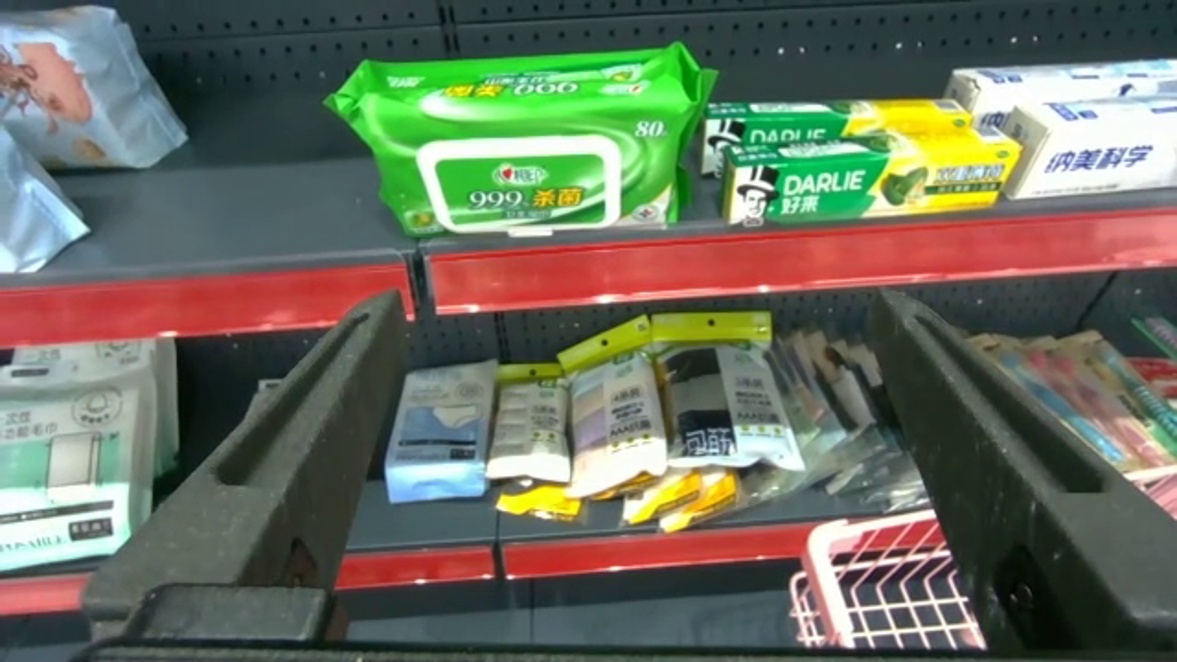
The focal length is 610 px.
> Does the width of the green wipes pack exceed 220 millimetres? Write 1 for yes and 0 for no.
0
> how long is the green wipes pack actually, not in the image
Reply in plain English.
Best guess, 177 millimetres.
> Work out which of the green wipes pack and the pegboard at pixel [1019, 306] is closer to the camera. Reply in plain English.
The green wipes pack is in front.
> Give me the direct distance from the green wipes pack at pixel [528, 146] to the pegboard at pixel [1019, 306]. Reply in plain English.
I'd say 858 millimetres.
